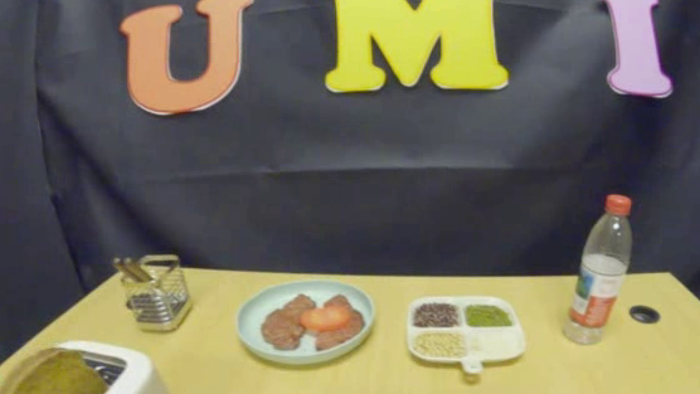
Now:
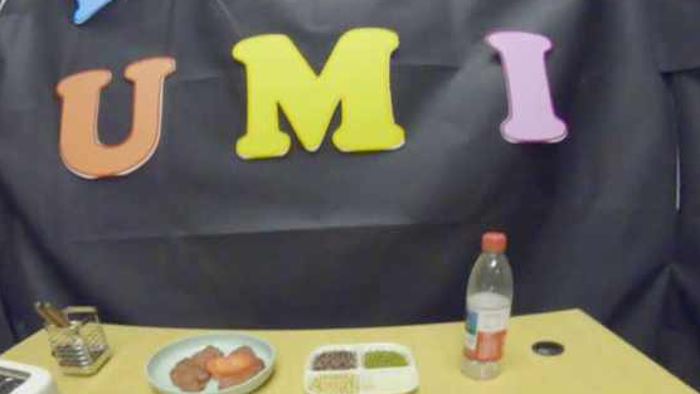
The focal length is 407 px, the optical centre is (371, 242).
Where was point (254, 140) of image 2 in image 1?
[346, 73]
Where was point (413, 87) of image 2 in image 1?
[516, 28]
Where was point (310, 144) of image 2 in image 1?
[407, 79]
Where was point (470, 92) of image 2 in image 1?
[575, 38]
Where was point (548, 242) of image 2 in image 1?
[643, 199]
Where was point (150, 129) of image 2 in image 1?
[229, 61]
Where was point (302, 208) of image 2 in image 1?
[400, 148]
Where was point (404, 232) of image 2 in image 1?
[505, 178]
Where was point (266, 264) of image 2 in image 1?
[359, 206]
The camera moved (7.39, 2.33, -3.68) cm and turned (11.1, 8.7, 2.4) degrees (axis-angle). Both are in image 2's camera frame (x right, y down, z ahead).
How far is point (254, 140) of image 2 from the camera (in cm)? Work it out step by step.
Match in image 1: (346, 73)
Lens distortion: too large to triangulate
Depth ≈ 81.3 cm
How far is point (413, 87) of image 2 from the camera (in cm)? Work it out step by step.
Match in image 1: (516, 28)
Lens distortion: too large to triangulate
Depth ≈ 81.0 cm
